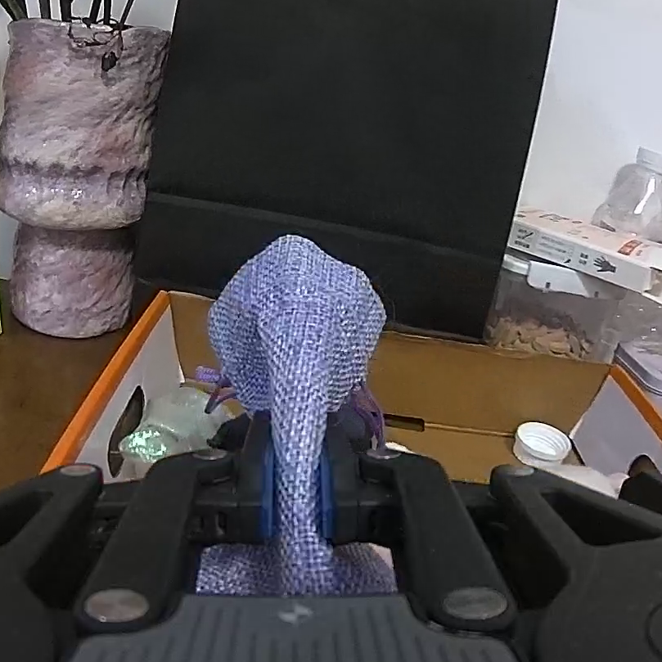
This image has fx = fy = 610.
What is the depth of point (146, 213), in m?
0.418
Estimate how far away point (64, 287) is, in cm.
44.1
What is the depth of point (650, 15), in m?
0.447
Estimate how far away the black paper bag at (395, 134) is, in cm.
40.9
